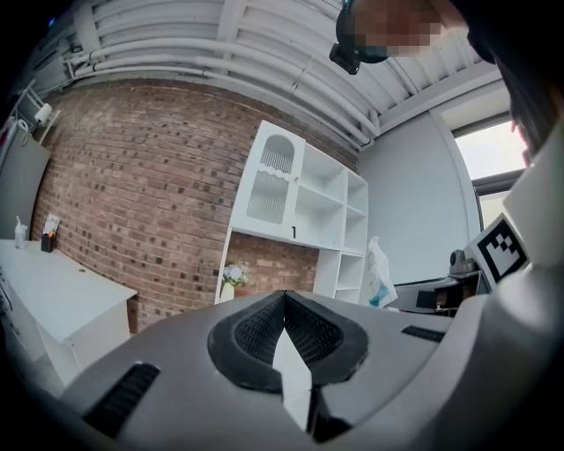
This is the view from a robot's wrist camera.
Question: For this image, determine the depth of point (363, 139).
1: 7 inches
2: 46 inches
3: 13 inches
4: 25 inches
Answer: 2: 46 inches

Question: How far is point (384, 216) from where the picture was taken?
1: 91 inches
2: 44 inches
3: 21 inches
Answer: 2: 44 inches

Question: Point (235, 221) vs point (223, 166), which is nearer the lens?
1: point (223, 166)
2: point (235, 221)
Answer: 2: point (235, 221)

